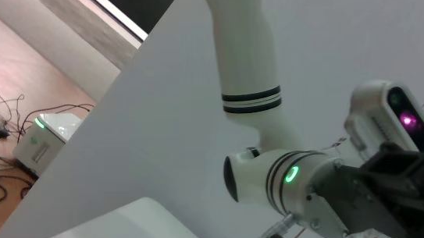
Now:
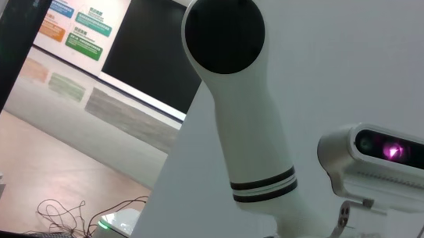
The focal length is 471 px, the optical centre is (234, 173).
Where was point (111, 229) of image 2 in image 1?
[47, 130]
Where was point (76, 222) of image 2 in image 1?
[12, 115]
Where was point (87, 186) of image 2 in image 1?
[28, 81]
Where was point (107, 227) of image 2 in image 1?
[44, 126]
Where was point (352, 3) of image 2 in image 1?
out of view
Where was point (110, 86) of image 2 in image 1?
out of view
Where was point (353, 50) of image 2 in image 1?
[327, 3]
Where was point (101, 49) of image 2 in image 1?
out of view
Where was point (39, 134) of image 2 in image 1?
out of view
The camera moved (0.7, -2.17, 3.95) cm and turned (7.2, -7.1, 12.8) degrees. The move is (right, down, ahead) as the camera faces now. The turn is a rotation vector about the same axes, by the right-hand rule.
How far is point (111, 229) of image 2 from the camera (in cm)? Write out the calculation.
Match in image 1: (47, 130)
Lens distortion: small
Corrected for the turn = (47, 130) rotated by (-7.2, 7.1, -12.8) degrees = (113, 224)
Disparity in y = 224 − 229 = -5 px, too small to triangulate
Depth ≈ 217.7 cm
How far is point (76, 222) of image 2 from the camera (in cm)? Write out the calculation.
Match in image 1: (12, 115)
Lens distortion: small
Corrected for the turn = (12, 115) rotated by (-7.2, 7.1, -12.8) degrees = (79, 217)
Disparity in y = 217 − 222 = -5 px, too small to triangulate
Depth ≈ 264.0 cm
